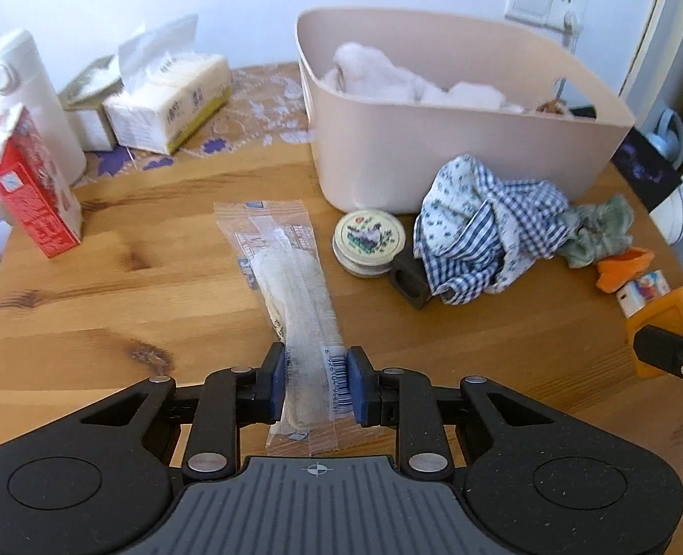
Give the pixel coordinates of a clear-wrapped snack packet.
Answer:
[291,287]

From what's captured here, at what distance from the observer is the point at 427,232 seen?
22.3 cm

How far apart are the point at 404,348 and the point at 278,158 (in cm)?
21.1

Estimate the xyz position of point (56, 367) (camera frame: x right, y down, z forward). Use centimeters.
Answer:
(-21.2, 7.1, 21.6)

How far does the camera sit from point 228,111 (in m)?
0.39

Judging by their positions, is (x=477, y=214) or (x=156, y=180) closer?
(x=477, y=214)

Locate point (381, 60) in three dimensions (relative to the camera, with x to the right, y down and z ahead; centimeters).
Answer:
(3.4, -17.3, 26.4)

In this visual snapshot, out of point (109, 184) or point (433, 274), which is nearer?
point (433, 274)

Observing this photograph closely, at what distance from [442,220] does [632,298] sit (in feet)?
0.67

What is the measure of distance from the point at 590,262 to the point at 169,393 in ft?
1.04

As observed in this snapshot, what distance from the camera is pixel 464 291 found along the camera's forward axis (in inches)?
8.62

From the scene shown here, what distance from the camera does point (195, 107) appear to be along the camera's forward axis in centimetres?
33.9

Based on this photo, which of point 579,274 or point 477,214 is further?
point 579,274

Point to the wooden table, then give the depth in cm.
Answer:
(119, 297), 25.3 cm

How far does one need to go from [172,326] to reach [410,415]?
211 mm

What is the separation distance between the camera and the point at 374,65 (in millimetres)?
258

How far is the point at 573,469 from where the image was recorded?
0.05 meters

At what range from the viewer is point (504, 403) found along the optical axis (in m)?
0.09

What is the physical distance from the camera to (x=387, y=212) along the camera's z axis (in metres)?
0.29
